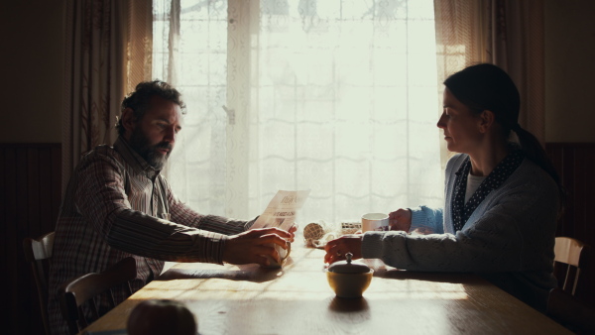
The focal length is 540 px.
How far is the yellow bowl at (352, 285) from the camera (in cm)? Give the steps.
Opposite edges: (327, 278), (372, 277)
Physical size ~ 11.3 cm
Size in pixels = sqrt((372 - 327)**2 + (278 - 277)**2) = 45 px
Depth = focal length * physical size / size in pixels = 540 * 11.3 / 45 = 135.6 cm
